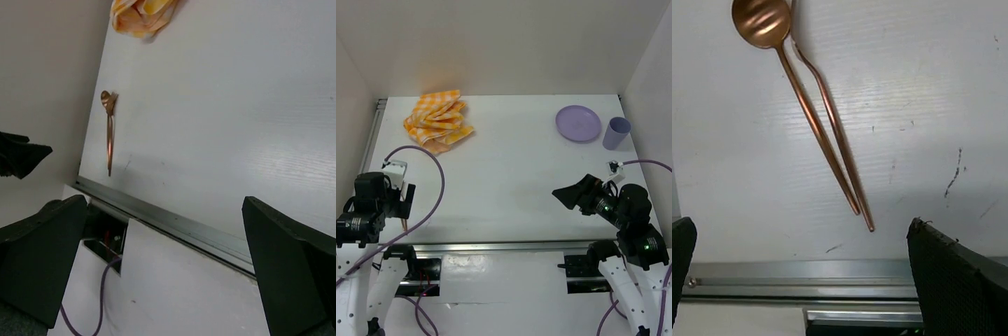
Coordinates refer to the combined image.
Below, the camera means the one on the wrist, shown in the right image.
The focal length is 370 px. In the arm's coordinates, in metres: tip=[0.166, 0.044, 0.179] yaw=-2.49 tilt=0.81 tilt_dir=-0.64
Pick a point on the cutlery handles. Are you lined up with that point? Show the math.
Cutlery handles: pixel (844, 185)
Going straight down, the gripper lands at: (864, 181)
Error right in the picture ≈ -0.017 m
Error up in the picture ≈ -0.004 m
Picture right, in the arm's axes = (cos(yaw), sin(yaw)) = (cos(-2.49), sin(-2.49)) = (-0.795, -0.606)
Picture up, in the arm's axes = (-sin(yaw), cos(yaw)) = (0.606, -0.795)
Move = error right * picture right + error up * picture up = -0.017 * (-0.795, -0.606) + (-0.004) * (0.606, -0.795) = (0.011, 0.013) m
Target = tip + move = (0.166, 0.044) + (0.011, 0.013) = (0.177, 0.057) m
Distance to move = sqrt(0.011^2 + 0.013^2) = 0.017 m
Lined up (within 0.02 m)? 0.017 < 0.02, so yes
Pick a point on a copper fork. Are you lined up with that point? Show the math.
Copper fork: pixel (837, 133)
Going straight down, the gripper lands at: (864, 181)
Error right in the picture ≈ -0.023 m
Error up in the picture ≈ 0.040 m
Picture right, in the arm's axes = (cos(yaw), sin(yaw)) = (cos(-2.49), sin(-2.49)) = (-0.795, -0.606)
Picture up, in the arm's axes = (-sin(yaw), cos(yaw)) = (0.606, -0.795)
Move = error right * picture right + error up * picture up = -0.023 * (-0.795, -0.606) + 0.040 * (0.606, -0.795) = (0.043, -0.018) m
Target = tip + move = (0.166, 0.044) + (0.043, -0.018) = (0.209, 0.026) m
Distance to move = sqrt(0.043^2 + (-0.018)^2) = 0.047 m
Lined up (within 0.02 m)? 0.047 >= 0.02, so no
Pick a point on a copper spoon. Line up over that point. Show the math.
Copper spoon: pixel (762, 17)
Going straight down, the gripper lands at: (864, 181)
Error right in the picture ≈ -0.084 m
Error up in the picture ≈ 0.136 m
Picture right, in the arm's axes = (cos(yaw), sin(yaw)) = (cos(-2.49), sin(-2.49)) = (-0.795, -0.606)
Picture up, in the arm's axes = (-sin(yaw), cos(yaw)) = (0.606, -0.795)
Move = error right * picture right + error up * picture up = -0.084 * (-0.795, -0.606) + 0.136 * (0.606, -0.795) = (0.149, -0.057) m
Target = tip + move = (0.166, 0.044) + (0.149, -0.057) = (0.315, -0.013) m
Distance to move = sqrt(0.149^2 + (-0.057)^2) = 0.160 m
Already lined up (within 0.02 m)? 0.160 >= 0.02, so no
